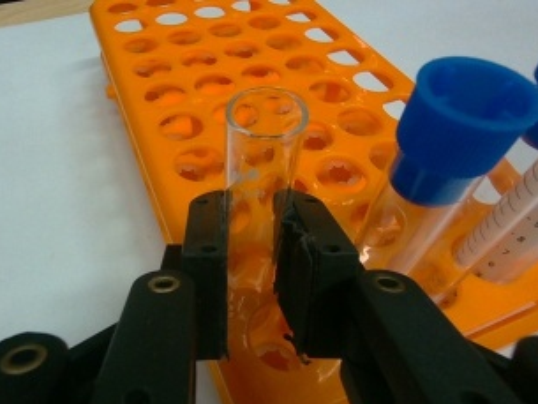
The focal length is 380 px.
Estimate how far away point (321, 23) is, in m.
0.205
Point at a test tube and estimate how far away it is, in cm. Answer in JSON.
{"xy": [267, 112], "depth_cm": 7.2}
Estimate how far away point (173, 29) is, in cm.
20.1
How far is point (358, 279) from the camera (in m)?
0.071
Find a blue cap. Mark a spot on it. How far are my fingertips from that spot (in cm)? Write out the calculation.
Where the fingertips would meet: at (252, 234), depth ≈ 11.2 cm
Blue cap: at (475, 104), depth ≈ 5.4 cm
Forward = object depth - fingertip depth = 5.4 - 11.2 = -5.8 cm
Right of the fingertips ≈ 2.6 cm
Down from the fingertips ≈ -2.2 cm
Total distance = sqrt(forward^2 + right^2 + down^2) = sqrt((-5.8)^2 + 2.6^2 + (-2.2)^2) = 6.7 cm
